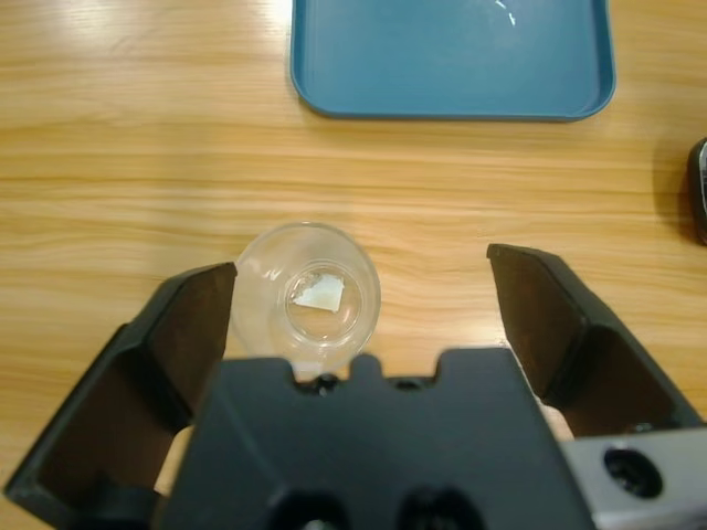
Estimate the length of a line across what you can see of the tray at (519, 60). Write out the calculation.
Physical size ≈ 24.0 cm
Edges: (291, 60), (613, 60)
Apparent size = 613 − 291 = 322 px
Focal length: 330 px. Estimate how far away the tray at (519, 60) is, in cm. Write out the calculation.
Depth = focal length × physical size ÷ apparent size = 330 × 24.0 ÷ 322 = 24.6 cm
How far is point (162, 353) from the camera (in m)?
0.076
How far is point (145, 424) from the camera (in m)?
0.074
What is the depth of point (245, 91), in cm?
24.9
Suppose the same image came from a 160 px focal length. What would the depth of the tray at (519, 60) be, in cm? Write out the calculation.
Depth = focal length × physical size ÷ apparent size = 160 × 24.0 ÷ 322 = 11.9 cm
